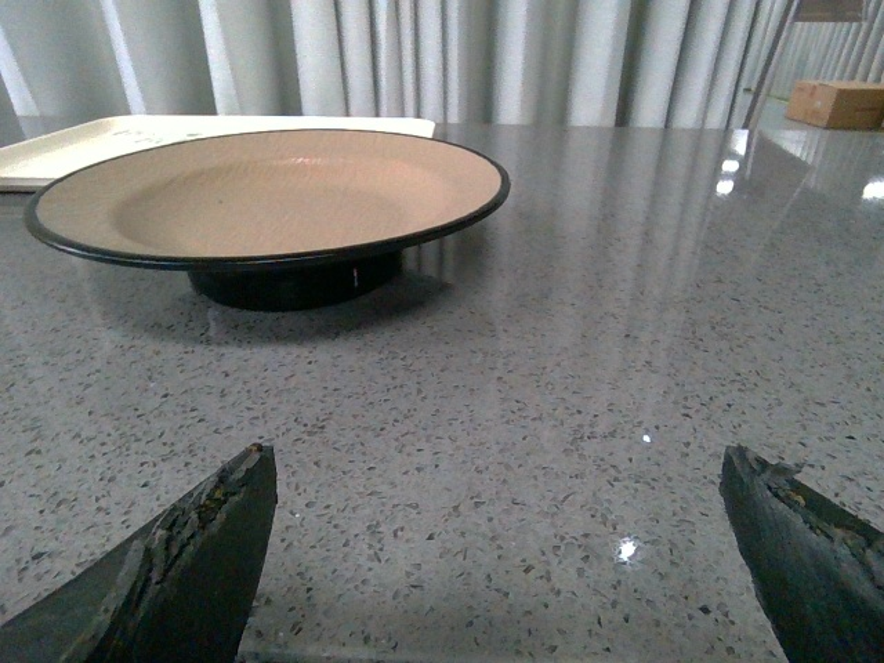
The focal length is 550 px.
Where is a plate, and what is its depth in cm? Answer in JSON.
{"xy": [270, 202], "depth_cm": 33.2}
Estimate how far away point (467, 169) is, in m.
0.31
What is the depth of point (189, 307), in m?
0.26
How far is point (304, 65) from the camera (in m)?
0.67
